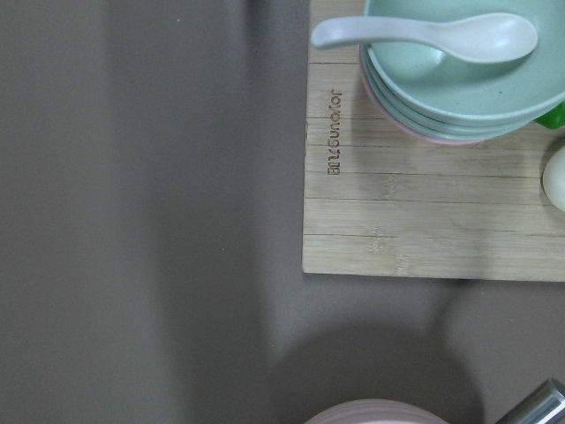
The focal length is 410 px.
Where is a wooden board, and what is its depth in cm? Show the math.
Pixel: (423, 213)
Endpoints: (305, 159), (543, 167)
Apparent size = √((543 - 305)² + (167 - 159)²) = 238 px
Actual size ≈ 19.5 cm
Distance from the camera = focal length × actual size / apparent size = 410 × 19.5 / 238 = 33.6 cm
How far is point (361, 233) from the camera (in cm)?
34.5
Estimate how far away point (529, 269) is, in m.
0.341
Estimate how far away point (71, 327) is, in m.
0.376
